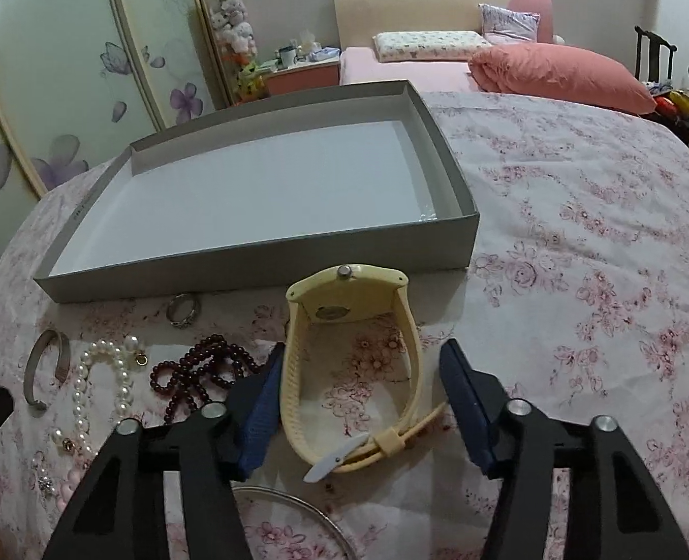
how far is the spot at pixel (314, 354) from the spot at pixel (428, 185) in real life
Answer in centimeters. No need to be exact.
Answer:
13
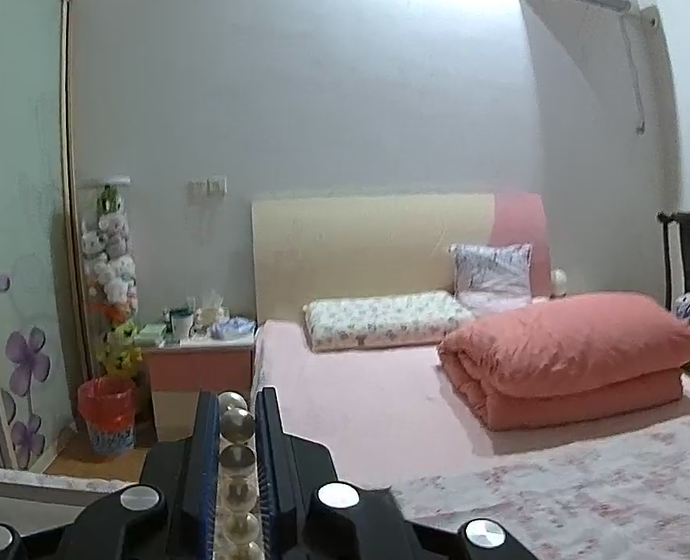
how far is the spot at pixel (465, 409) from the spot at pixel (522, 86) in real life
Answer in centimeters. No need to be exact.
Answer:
183
